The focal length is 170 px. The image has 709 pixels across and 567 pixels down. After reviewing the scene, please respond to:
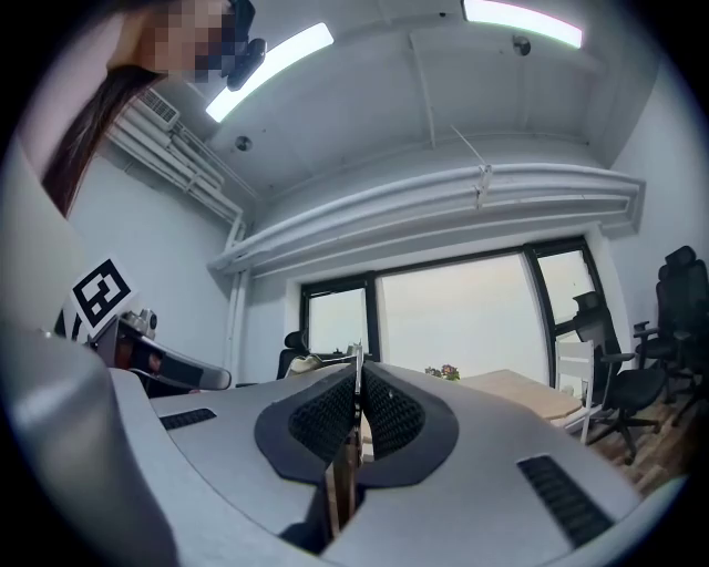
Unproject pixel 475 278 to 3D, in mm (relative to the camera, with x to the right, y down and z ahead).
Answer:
(1134, -28, 1449)

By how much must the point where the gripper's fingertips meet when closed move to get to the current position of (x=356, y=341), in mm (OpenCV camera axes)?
(-33, 578, 1581)

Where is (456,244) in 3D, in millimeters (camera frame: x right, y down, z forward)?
(822, -316, 1285)

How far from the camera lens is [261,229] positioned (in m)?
2.236

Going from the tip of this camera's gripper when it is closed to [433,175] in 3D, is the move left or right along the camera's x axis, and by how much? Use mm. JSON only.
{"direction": "right", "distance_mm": 491}

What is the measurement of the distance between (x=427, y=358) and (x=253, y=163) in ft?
10.231

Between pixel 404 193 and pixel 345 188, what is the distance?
1073mm

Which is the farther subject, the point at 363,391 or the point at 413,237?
the point at 413,237

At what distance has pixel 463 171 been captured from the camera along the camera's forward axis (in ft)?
2.864

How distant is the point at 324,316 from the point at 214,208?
6.979ft

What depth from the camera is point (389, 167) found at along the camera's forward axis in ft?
5.630

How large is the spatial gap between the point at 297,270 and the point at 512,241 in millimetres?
2252

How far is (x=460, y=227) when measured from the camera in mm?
1316

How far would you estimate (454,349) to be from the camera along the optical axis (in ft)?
4.427

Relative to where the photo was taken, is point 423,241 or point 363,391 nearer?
point 363,391

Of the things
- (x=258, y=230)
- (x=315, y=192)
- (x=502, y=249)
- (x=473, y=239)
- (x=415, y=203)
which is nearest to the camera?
(x=415, y=203)

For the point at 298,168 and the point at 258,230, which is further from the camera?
the point at 258,230

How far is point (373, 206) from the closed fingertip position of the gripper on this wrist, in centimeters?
125.3

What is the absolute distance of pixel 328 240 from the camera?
1.545 m

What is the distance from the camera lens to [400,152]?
5.718 feet

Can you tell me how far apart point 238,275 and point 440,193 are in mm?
2467

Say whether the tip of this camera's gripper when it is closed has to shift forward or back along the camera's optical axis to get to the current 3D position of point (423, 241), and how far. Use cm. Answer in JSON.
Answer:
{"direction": "forward", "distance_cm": 129.8}

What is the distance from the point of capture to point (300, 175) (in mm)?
2076

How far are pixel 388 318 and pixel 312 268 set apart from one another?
0.961 m

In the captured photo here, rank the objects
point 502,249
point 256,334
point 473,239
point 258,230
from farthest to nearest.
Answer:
point 258,230
point 256,334
point 502,249
point 473,239

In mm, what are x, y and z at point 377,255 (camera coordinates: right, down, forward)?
(160, -244, 1535)

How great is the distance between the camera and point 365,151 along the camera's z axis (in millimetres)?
1802
